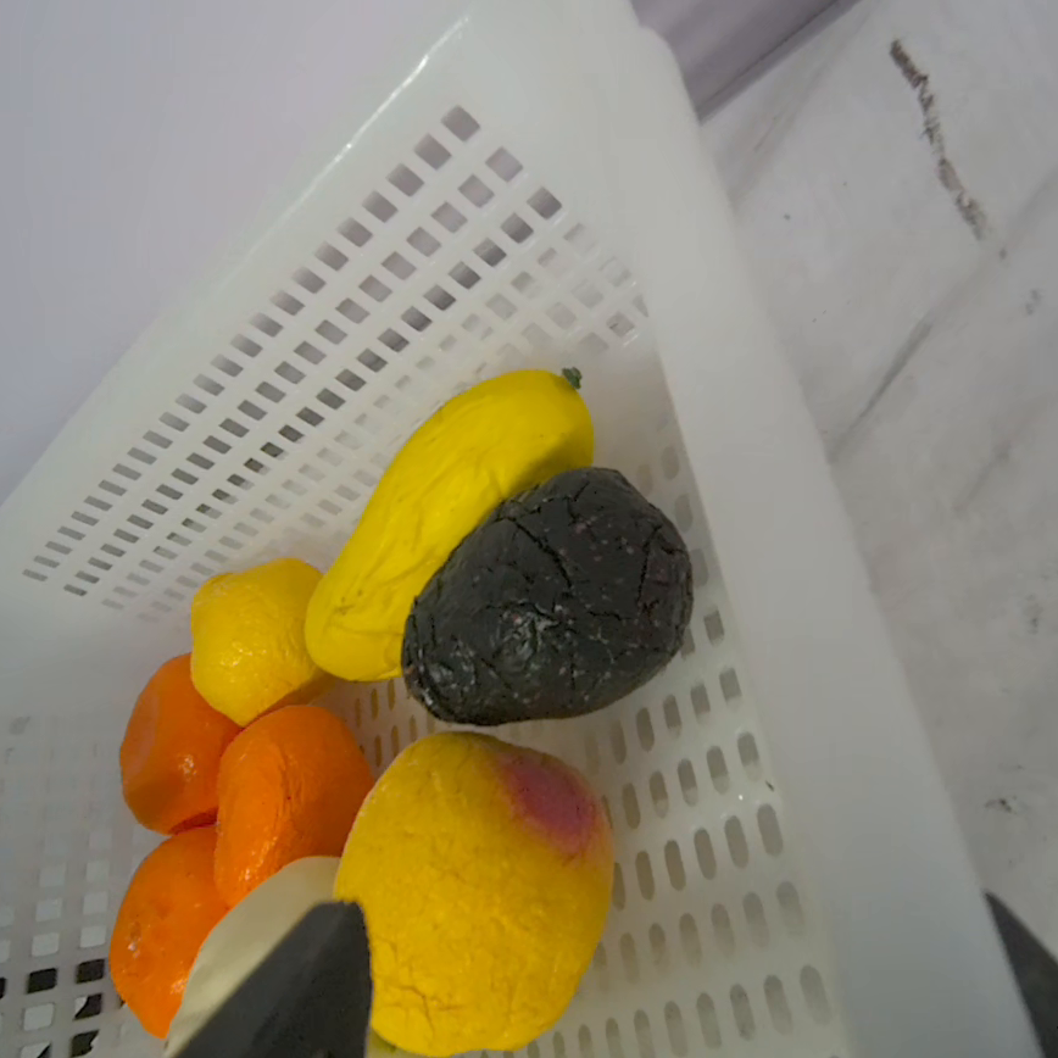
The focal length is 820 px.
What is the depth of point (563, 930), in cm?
17.7
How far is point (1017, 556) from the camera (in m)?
0.185
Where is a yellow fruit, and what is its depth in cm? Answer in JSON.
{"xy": [474, 866], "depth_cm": 17.6}
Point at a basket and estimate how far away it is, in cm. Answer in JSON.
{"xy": [791, 1053], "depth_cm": 17.2}
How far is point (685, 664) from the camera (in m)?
0.213
